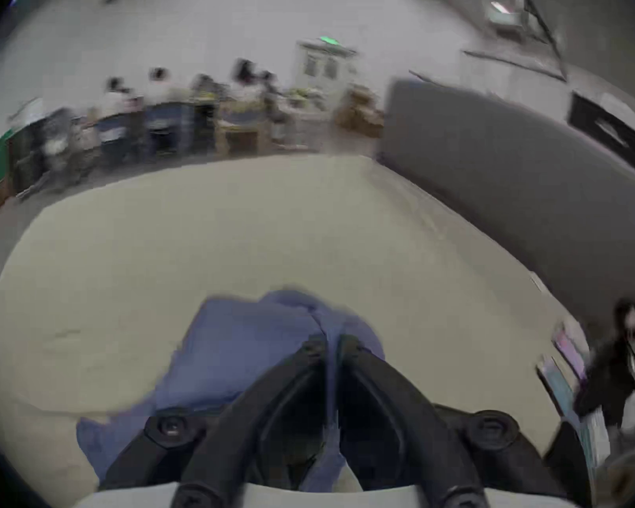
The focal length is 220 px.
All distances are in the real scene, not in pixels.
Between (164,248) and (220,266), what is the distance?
7.22 inches

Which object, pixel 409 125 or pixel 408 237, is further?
pixel 409 125

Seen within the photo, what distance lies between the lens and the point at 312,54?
13.765 feet

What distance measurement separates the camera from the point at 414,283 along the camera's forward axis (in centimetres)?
48.2

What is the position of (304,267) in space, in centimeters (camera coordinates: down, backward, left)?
(3.1, -49.6, 2.8)

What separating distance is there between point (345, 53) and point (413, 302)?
663.2 cm

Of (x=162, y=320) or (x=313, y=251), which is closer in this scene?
(x=162, y=320)

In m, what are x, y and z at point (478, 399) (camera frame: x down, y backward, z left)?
(0.263, -0.272, -0.274)

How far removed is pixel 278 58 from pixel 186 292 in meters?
6.183

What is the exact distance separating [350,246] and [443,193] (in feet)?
1.820

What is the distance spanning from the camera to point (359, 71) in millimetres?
4626

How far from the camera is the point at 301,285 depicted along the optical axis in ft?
1.504

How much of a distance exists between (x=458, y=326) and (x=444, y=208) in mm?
575

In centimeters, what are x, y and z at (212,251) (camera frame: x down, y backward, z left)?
(-0.3, -50.7, 25.4)

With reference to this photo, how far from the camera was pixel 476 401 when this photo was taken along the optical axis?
0.885 ft

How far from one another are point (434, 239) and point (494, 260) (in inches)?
8.81

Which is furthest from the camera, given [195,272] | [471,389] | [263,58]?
[263,58]

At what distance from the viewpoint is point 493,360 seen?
32.8cm

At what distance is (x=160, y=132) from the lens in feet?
6.849

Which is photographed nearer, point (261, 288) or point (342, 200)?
point (261, 288)

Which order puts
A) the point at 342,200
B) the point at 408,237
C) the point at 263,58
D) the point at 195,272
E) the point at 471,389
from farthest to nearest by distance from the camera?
the point at 263,58, the point at 342,200, the point at 408,237, the point at 195,272, the point at 471,389

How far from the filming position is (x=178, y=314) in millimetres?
369

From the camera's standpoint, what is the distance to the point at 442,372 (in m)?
0.321
